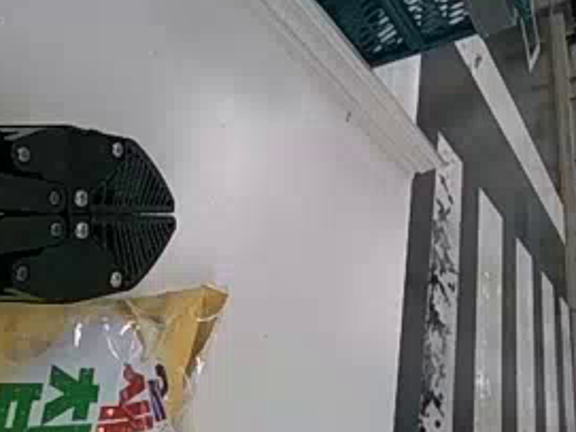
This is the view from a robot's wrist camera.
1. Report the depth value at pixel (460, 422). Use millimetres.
Around 2446 mm.
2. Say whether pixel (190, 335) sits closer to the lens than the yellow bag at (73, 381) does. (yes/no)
No.
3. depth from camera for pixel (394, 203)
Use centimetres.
Around 49.4 cm.
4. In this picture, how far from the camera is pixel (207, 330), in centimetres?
Around 27.0 cm.
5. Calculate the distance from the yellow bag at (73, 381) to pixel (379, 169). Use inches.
Around 13.8 in.
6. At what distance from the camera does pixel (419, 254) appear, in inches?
Around 90.1 in.
